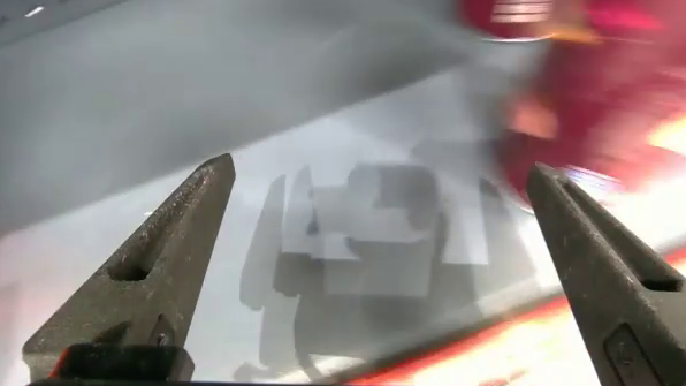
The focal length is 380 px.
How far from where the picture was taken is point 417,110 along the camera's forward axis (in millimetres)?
209

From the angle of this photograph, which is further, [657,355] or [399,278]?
[399,278]

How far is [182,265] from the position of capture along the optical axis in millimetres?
94

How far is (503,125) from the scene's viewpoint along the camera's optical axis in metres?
0.196

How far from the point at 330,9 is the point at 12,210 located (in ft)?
0.760

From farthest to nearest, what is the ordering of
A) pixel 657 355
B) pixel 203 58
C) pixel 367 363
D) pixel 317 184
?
pixel 203 58
pixel 317 184
pixel 367 363
pixel 657 355

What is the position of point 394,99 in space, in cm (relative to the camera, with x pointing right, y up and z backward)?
(2.9, 5.3, -21.3)

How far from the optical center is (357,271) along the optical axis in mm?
180

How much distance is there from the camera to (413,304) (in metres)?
0.170

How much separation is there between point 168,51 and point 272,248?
0.164 metres

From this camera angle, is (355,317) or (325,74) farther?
(325,74)

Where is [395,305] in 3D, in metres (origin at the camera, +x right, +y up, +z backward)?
(0.024, -0.051, -0.171)

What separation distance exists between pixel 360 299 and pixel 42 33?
1.025 feet

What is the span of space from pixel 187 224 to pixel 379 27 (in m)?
0.189

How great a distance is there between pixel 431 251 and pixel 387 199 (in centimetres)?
3.4

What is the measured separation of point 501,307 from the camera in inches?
6.47

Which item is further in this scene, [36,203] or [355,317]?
[36,203]

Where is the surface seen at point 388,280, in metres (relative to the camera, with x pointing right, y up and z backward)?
(0.022, -0.041, -0.176)

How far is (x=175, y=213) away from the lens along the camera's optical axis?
0.100 m

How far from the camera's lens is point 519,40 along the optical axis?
0.207 metres

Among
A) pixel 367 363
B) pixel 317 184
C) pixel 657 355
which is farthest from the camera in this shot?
pixel 317 184

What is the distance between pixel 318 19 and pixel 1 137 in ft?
0.734

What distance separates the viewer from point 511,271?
0.555ft
